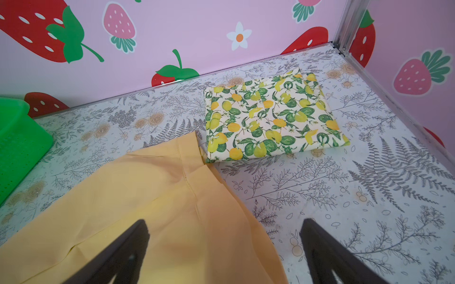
Is the cloth at pixel (270, 116) left or right of the gripper, and by how much? I need it in centimeters.
Answer:
8.7 cm right
